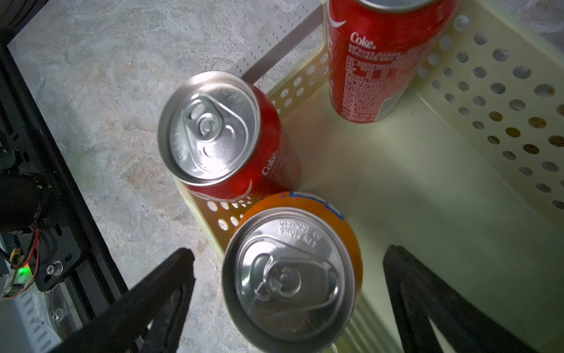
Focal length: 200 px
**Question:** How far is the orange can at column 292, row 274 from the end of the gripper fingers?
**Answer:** about 2.2 centimeters

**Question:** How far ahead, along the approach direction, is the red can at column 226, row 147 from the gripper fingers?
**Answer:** about 3.1 centimeters

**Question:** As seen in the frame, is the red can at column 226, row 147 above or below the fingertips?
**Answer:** above

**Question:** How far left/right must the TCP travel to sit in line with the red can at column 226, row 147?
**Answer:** 3.5 centimeters left

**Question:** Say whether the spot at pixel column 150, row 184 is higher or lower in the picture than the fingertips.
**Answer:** higher

